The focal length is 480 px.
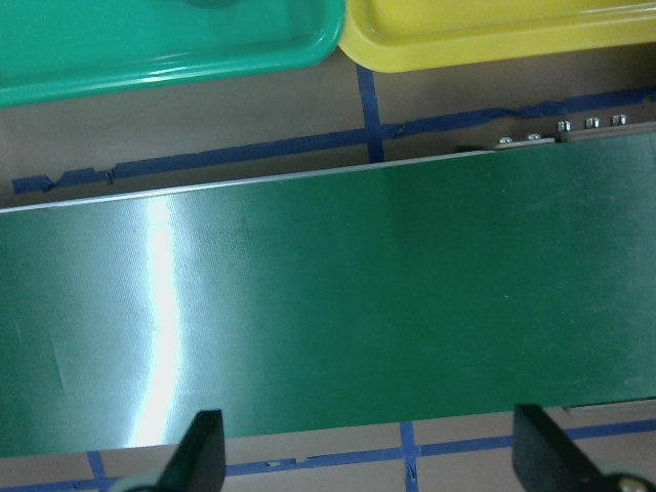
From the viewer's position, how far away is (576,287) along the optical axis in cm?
26.1

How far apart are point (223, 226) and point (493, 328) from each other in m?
0.16

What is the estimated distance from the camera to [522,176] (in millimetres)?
248

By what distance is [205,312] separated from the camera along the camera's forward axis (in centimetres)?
27.0

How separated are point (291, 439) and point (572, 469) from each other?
0.29 metres

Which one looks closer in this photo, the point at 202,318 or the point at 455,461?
the point at 202,318

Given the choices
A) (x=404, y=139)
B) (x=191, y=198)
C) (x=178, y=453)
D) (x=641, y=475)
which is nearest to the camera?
(x=178, y=453)

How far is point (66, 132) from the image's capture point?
316 mm

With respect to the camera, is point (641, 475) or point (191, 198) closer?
point (191, 198)

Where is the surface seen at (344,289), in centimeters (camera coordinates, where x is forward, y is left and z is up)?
(26.5, -0.8, -2.4)

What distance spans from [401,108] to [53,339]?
0.831 ft

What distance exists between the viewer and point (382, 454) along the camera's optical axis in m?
0.37

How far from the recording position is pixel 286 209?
256mm

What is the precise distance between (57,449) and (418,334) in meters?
0.23

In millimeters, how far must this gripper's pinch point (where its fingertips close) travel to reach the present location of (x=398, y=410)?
128

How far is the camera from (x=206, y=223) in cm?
25.9

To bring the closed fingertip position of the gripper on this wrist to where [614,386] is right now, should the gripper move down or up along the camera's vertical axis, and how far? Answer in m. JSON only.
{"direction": "down", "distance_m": 0.023}

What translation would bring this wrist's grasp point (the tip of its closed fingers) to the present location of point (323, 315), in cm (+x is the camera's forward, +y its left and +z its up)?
(10.9, 1.6, 1.9)

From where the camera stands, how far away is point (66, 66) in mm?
304

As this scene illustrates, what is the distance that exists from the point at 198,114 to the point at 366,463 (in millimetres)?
286

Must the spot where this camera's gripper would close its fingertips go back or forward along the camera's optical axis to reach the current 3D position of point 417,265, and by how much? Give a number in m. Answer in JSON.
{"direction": "forward", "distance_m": 0.101}

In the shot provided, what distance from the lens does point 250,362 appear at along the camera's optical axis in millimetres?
276

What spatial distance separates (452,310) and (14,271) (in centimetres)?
24.7

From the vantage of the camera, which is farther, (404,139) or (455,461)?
(455,461)

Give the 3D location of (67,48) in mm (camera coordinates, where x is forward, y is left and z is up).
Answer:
(302, 167, 126)

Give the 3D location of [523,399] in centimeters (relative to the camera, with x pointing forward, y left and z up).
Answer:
(27.5, -11.1, -8.8)

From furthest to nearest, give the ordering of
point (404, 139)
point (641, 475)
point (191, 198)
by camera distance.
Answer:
1. point (641, 475)
2. point (404, 139)
3. point (191, 198)
